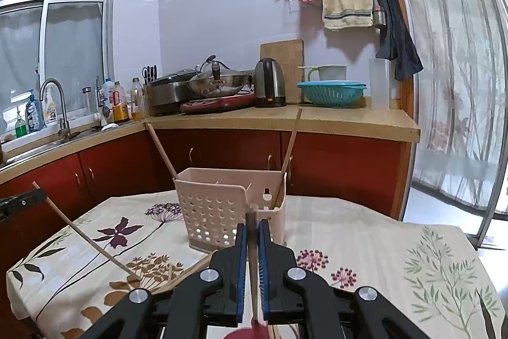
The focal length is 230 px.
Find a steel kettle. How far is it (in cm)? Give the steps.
Pixel: (268, 79)
Opposite edges: (253, 83), (284, 81)
Span in pixels = √((284 − 253)² + (83 − 81)²) = 31 px
Actual span ≈ 13.7 cm
Distance from the camera = focal length × actual span / span in pixels = 230 × 13.7 / 31 = 101.6 cm
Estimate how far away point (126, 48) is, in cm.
134.4
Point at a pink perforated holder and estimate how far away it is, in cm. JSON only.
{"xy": [214, 198], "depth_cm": 35.2}
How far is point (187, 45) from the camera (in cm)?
143.8
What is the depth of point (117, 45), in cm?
127.5
